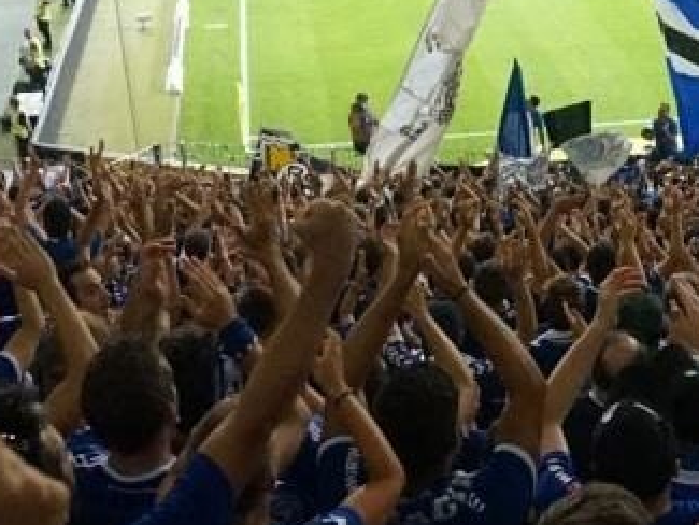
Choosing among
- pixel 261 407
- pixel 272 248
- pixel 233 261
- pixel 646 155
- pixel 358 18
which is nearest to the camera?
pixel 261 407

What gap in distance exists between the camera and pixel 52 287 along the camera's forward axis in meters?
5.40

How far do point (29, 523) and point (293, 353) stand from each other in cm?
116

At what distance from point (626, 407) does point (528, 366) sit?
1.27 ft

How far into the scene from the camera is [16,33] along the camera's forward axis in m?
28.2

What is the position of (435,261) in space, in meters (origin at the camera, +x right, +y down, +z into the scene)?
(0.32, 0.00, 5.35)

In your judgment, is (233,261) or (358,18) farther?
(358,18)

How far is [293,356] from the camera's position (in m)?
3.08

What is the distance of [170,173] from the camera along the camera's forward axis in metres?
14.7

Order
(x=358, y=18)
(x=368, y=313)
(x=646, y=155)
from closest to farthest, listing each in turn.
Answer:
(x=368, y=313) < (x=646, y=155) < (x=358, y=18)

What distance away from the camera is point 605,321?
15.5 feet

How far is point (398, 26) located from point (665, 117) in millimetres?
7754

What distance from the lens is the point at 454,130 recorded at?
2311cm

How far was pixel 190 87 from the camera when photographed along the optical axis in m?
25.0

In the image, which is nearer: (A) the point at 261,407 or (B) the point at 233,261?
(A) the point at 261,407

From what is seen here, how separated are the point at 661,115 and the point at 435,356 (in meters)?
15.8

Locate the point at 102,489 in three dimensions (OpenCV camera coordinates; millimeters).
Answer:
(-670, 629, 4149)

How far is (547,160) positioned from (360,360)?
563 inches

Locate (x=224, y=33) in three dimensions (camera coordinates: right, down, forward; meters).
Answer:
(-2.24, -4.23, 27.15)

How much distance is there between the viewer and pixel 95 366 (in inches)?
163

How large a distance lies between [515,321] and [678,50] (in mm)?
7931

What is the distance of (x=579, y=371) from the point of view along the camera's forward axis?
4608 millimetres

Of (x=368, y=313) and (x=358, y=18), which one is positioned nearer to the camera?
(x=368, y=313)
